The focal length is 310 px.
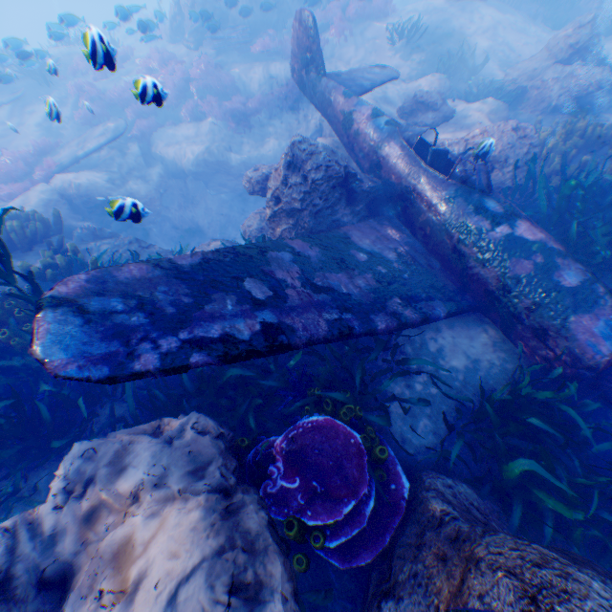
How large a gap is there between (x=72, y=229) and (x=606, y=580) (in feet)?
42.4

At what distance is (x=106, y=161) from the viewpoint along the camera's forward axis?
1376 cm

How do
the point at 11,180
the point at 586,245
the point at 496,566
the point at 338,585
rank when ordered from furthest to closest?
the point at 11,180
the point at 586,245
the point at 338,585
the point at 496,566

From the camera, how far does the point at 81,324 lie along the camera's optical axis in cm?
284

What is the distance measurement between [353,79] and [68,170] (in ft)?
39.1

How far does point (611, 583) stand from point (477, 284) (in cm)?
389

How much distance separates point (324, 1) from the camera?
16.4 m

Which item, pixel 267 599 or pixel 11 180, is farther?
pixel 11 180

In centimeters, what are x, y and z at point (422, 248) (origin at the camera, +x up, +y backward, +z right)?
(118, -627, 238)

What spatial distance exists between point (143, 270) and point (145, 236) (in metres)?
12.2

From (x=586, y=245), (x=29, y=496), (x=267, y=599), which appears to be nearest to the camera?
(x=267, y=599)

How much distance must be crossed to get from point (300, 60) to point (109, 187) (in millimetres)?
8050

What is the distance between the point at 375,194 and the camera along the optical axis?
267 inches

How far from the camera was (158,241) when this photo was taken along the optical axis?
14.8m

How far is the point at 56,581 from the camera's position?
2.78 metres

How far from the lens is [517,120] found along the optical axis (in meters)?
10.5

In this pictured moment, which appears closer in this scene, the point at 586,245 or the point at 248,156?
the point at 586,245

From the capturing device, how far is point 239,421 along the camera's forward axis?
4766 millimetres

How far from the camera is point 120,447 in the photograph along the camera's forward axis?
335cm

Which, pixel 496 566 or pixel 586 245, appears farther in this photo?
pixel 586 245

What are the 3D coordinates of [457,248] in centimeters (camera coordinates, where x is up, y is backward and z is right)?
(102, -539, 267)

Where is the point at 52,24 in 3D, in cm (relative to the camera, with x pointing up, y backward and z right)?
(980, -1065, -883)

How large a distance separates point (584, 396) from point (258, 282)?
16.2 feet
